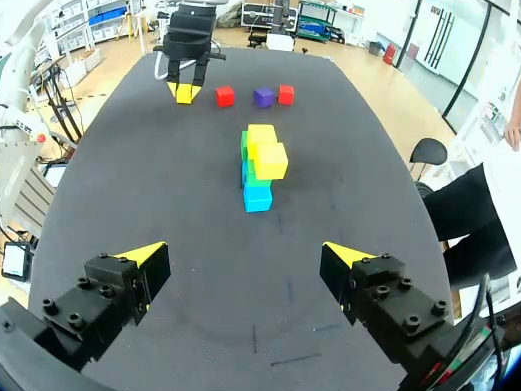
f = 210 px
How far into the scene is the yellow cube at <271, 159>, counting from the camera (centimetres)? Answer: 21.7 centimetres
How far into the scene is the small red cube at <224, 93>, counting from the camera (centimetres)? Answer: 39.7 centimetres
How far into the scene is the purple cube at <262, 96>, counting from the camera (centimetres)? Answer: 40.1 centimetres
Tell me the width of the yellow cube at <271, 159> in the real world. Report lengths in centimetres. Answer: 3.3 centimetres
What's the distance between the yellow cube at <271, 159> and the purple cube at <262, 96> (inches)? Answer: 9.0 inches
